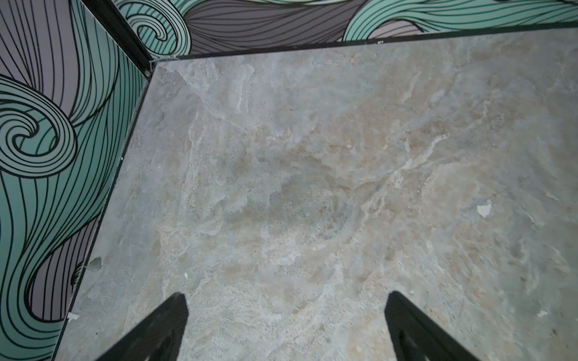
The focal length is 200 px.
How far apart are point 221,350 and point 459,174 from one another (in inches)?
15.01

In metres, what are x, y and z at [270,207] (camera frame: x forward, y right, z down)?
(0.300, -0.022, 0.032)

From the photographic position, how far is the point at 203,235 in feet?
0.972

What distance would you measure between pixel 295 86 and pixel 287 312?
0.342 metres

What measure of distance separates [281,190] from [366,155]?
14.0 centimetres

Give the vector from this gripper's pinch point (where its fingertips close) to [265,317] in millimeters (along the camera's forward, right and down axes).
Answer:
(155, -24, 103)

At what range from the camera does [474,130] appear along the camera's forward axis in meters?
0.305

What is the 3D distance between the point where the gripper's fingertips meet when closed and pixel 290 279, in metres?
0.179

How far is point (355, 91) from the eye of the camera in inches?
14.03

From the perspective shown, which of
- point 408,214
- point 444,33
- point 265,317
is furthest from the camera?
point 444,33

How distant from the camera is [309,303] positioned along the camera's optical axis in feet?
0.819

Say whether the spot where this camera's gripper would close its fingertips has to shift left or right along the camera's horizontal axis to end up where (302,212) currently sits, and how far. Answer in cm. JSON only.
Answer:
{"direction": "right", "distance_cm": 2.4}

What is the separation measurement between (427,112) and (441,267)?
0.727 ft

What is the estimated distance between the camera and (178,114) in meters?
0.386

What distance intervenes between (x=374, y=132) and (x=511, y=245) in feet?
0.701

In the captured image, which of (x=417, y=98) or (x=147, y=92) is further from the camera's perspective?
(x=147, y=92)

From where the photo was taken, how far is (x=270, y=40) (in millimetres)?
434

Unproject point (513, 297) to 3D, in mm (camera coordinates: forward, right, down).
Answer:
(228, 259, 119)

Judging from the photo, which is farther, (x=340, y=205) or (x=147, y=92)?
(x=147, y=92)

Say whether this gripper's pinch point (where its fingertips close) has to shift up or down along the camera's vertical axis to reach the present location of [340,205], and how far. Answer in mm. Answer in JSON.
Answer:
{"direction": "up", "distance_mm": 22}

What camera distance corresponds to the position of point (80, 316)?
27.7cm

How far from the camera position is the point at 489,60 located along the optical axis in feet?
1.139

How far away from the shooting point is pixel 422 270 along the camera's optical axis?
248 mm

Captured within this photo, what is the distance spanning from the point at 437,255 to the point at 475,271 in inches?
1.64

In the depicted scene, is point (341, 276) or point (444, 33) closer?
point (341, 276)

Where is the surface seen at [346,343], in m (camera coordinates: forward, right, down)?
(0.231, 0.070, 0.170)

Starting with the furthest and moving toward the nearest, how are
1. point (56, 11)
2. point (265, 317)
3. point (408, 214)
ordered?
point (56, 11) > point (408, 214) > point (265, 317)
